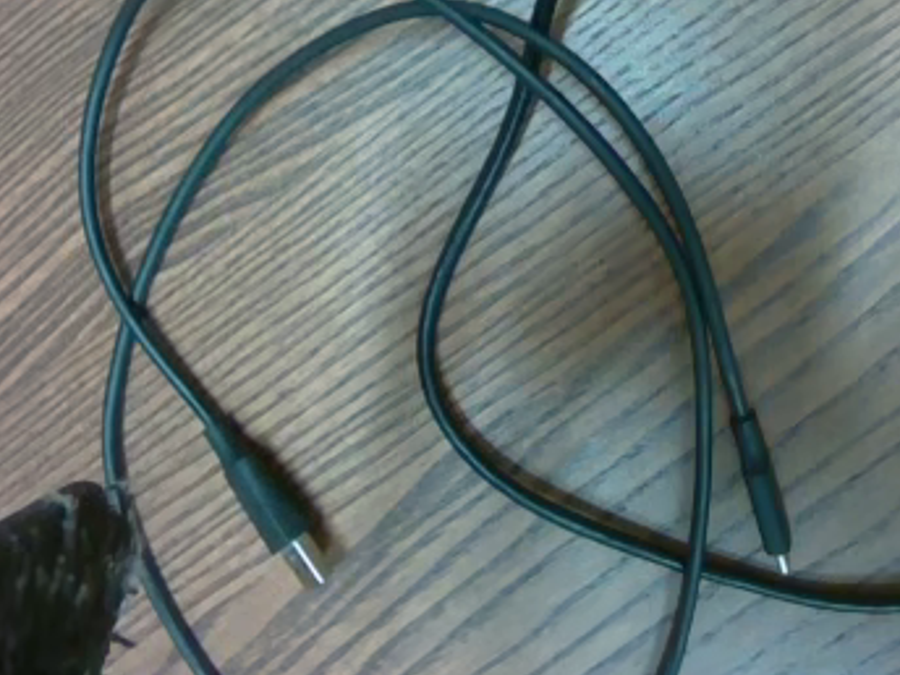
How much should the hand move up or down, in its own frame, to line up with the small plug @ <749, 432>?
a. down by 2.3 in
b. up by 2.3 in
a
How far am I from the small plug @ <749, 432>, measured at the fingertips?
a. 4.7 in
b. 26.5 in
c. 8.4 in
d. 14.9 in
a
